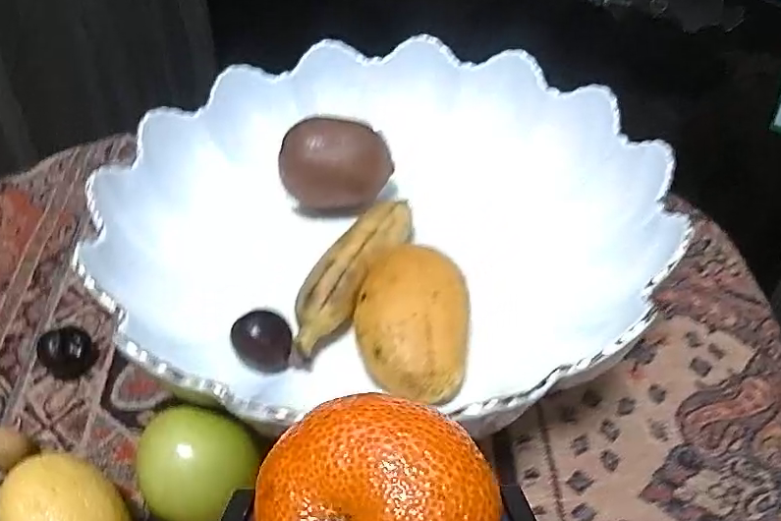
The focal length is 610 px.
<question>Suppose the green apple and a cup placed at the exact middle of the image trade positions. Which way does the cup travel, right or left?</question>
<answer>Left.</answer>
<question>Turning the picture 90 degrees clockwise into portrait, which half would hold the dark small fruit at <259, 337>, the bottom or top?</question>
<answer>Top.</answer>
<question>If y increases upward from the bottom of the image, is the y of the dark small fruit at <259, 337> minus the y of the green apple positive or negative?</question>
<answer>Positive.</answer>
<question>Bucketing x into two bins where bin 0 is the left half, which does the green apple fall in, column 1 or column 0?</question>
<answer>Column 0.</answer>
